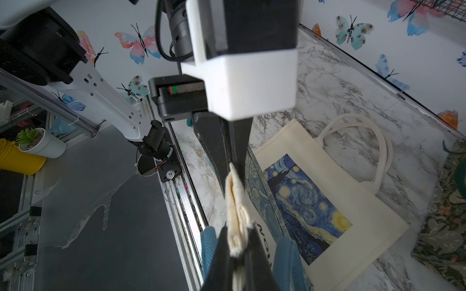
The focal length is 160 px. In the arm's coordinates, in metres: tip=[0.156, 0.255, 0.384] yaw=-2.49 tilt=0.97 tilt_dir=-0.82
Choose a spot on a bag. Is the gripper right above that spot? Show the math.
Bag: pixel (235, 197)
Where the gripper would land: (254, 239)
Offset right in the image ~ 0.002 m
Offset up in the image ~ 0.020 m
Image right, in the arm's axes = (cos(yaw), sin(yaw)) = (cos(-2.49), sin(-2.49)) = (-0.795, -0.606)
Image up, in the arm's axes = (-sin(yaw), cos(yaw)) = (0.606, -0.795)
Move = offset right * image right + offset up * image up = 0.002 * (-0.795, -0.606) + 0.020 * (0.606, -0.795) = (0.011, -0.017) m
Target = tip + move = (0.156, 0.255) + (0.011, -0.017) = (0.167, 0.238) m
Distance to move = sqrt(0.011**2 + (-0.017)**2) = 0.02025 m
Lined up (within 0.02 m)? 0.02025 >= 0.02, so no
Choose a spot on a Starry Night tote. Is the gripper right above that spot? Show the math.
Starry Night tote: pixel (328, 201)
Where the gripper would land: (254, 239)
Offset right in the image ~ 0.198 m
Offset up in the image ~ 0.084 m
Image right, in the arm's axes = (cos(yaw), sin(yaw)) = (cos(-2.49), sin(-2.49)) = (-0.795, -0.606)
Image up, in the arm's axes = (-sin(yaw), cos(yaw)) = (0.606, -0.795)
Move = offset right * image right + offset up * image up = 0.198 * (-0.795, -0.606) + 0.084 * (0.606, -0.795) = (-0.107, -0.187) m
Target = tip + move = (0.156, 0.255) + (-0.107, -0.187) = (0.049, 0.068) m
Distance to move = sqrt((-0.107)**2 + (-0.187)**2) = 0.215 m
Lined up (within 0.02 m)? 0.215 >= 0.02, so no
